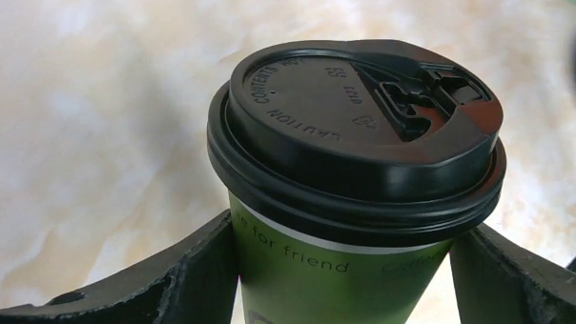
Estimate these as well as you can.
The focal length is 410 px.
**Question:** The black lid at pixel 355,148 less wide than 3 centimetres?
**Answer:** No.

